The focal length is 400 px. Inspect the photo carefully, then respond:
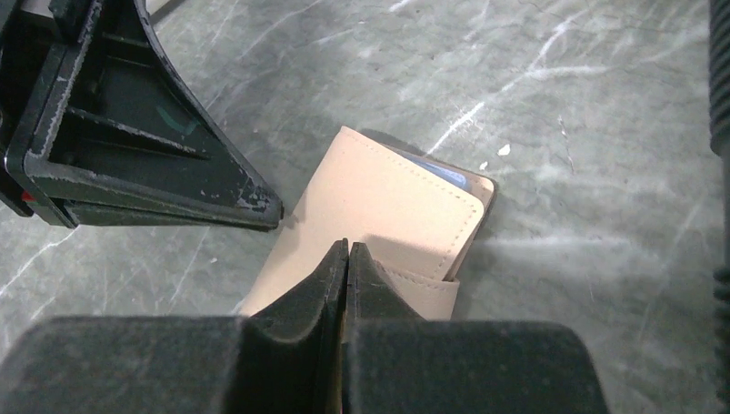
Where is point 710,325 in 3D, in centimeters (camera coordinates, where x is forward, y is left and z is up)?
(12.0, -10.6, -3.6)

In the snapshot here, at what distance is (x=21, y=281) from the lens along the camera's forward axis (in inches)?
11.43

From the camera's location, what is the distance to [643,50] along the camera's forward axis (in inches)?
5.80

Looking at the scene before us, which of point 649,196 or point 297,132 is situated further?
point 297,132

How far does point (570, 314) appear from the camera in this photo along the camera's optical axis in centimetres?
13.7

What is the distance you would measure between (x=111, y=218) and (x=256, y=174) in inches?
2.25

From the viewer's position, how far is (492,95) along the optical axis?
0.17 m

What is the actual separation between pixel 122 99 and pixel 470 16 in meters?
0.15

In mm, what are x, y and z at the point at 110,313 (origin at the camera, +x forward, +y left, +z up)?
(239, 155, -65)

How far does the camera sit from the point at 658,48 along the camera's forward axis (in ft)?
0.47

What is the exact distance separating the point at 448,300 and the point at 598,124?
0.287 ft

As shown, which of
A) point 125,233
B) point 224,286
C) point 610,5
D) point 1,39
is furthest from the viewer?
point 125,233

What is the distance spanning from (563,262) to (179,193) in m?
0.14

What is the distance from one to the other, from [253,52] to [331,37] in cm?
5.7

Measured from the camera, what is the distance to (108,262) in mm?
251

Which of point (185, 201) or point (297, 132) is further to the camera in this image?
point (297, 132)

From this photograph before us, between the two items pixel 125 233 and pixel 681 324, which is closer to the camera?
pixel 681 324

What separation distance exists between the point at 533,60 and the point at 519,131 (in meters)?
0.03

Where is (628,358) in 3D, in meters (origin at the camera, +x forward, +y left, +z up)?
(0.127, -0.085, -0.049)

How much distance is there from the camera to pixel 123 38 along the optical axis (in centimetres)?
14.9

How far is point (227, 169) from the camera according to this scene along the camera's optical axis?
0.16 meters

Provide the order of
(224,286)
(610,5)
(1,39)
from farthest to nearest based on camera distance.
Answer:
(224,286), (610,5), (1,39)

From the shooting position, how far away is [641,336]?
127 mm
